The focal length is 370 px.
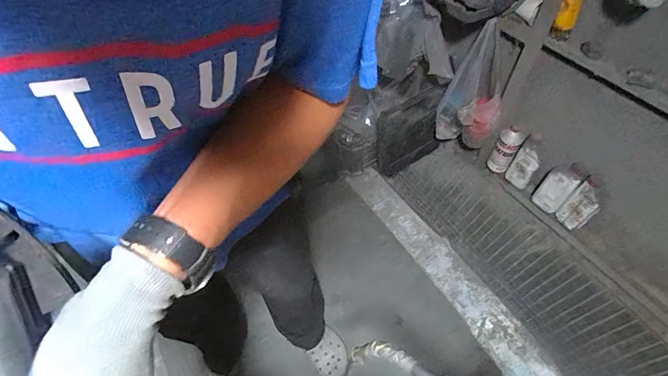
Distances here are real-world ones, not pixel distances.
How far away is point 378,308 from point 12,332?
1.060 meters

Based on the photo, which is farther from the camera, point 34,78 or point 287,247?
point 287,247

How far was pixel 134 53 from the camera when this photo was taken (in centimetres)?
18.5

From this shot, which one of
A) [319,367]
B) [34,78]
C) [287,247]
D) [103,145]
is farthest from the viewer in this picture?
[319,367]

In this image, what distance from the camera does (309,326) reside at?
3.518 feet

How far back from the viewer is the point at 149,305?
238 millimetres

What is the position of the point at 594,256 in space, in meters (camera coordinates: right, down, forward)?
(0.900, 0.237, 1.230)

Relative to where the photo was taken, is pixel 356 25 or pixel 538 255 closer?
pixel 356 25

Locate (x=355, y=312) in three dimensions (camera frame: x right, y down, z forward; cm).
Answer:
(7.2, 40.8, 119.3)

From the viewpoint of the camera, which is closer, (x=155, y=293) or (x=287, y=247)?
(x=155, y=293)

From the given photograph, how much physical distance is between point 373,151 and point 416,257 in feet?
1.439

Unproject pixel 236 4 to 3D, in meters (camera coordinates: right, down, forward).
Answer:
(-0.048, -0.092, 0.187)

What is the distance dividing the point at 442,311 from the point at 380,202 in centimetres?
45.5

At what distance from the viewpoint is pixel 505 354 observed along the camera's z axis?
1.088 meters

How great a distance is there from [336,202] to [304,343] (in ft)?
1.743

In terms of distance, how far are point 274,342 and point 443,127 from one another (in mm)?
913

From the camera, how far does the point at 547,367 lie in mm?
1058

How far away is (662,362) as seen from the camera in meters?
1.043

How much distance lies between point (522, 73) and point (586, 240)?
612mm

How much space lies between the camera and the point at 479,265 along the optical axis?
49.51 inches

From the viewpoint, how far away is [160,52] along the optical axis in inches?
7.38

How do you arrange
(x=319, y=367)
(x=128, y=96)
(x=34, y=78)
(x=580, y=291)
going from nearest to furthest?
(x=34, y=78) < (x=128, y=96) < (x=319, y=367) < (x=580, y=291)

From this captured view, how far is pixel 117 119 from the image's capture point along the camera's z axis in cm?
21.2
